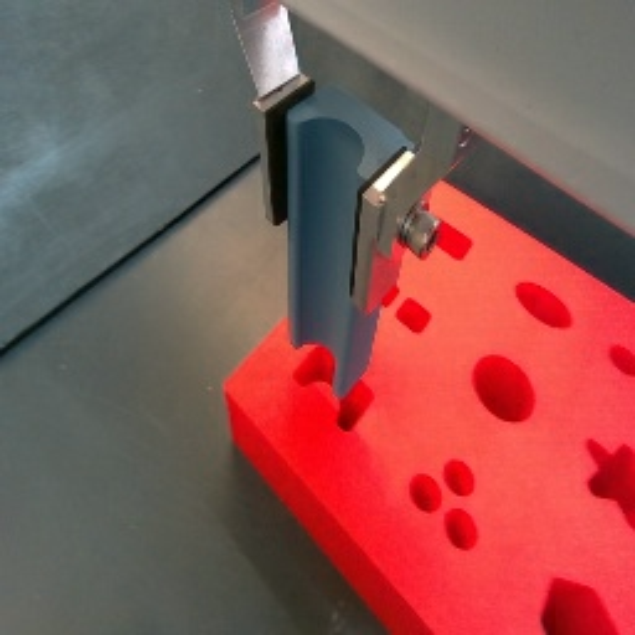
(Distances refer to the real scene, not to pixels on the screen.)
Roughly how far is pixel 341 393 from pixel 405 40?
13.6 centimetres

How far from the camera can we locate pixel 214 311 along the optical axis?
309 mm

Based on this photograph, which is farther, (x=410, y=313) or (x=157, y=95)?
(x=157, y=95)

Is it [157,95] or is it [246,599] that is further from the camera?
[157,95]

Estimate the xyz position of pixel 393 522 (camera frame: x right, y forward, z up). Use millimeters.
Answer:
(40, 188, -75)

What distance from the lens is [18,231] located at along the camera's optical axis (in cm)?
28.5

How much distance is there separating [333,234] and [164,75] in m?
0.30

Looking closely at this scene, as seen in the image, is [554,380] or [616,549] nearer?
[616,549]

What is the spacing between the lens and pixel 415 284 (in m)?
0.27

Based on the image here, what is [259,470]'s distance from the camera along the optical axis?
0.799 feet

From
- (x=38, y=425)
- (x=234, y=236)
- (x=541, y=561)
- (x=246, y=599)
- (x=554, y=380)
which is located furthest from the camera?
(x=234, y=236)

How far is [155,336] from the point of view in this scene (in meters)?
0.29

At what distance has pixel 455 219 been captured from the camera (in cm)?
30.4

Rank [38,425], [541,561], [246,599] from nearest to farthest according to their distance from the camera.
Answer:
1. [541,561]
2. [246,599]
3. [38,425]

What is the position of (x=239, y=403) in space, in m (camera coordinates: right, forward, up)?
(-0.040, 0.215, -0.036)

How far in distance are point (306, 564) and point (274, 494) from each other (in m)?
0.04

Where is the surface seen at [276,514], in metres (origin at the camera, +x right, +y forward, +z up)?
(-0.021, 0.235, -0.090)

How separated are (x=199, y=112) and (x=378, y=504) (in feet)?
1.05

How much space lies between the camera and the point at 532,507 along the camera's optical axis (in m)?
0.20

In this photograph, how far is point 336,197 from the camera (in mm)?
136

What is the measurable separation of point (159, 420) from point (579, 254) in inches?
14.52

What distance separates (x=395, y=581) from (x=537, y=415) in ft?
0.37

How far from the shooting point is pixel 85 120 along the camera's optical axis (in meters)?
0.32
